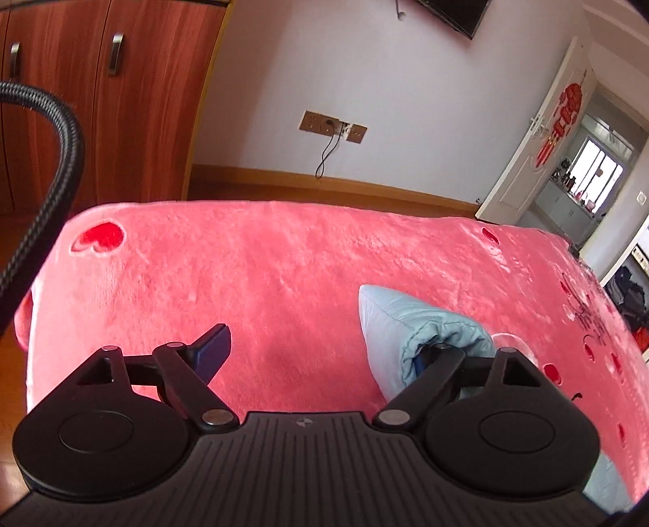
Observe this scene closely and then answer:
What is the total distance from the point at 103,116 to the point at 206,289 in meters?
0.753

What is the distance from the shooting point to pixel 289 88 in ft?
3.443

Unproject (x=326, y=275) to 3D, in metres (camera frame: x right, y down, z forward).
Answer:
(0.020, 0.020, 0.324)

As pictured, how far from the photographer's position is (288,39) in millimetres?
889

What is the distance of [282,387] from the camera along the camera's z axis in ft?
0.679

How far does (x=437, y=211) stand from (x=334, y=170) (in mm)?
926

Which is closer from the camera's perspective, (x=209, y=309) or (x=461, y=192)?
(x=209, y=309)

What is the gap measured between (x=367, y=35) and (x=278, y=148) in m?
0.628

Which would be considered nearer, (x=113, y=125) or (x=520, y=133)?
(x=113, y=125)

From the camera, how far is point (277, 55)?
3.039 feet

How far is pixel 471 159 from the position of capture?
1.743 meters

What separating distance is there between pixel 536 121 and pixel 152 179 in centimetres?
246.3

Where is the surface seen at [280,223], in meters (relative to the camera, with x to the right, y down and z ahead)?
(-0.033, -0.039, 0.361)

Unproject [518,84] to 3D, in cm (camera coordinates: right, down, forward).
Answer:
(137.3, -112.6, 137.8)

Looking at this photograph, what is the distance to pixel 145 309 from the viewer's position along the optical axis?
208mm

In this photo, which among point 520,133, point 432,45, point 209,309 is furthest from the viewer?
point 520,133

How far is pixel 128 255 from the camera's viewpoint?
0.240 metres

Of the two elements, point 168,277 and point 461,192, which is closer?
point 168,277

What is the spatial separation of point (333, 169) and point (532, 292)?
1.127 m

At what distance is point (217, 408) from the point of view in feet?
0.210

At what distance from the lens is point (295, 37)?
2.924ft

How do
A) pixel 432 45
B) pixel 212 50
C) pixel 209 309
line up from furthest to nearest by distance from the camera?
pixel 432 45, pixel 212 50, pixel 209 309

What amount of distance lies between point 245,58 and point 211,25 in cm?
32.8
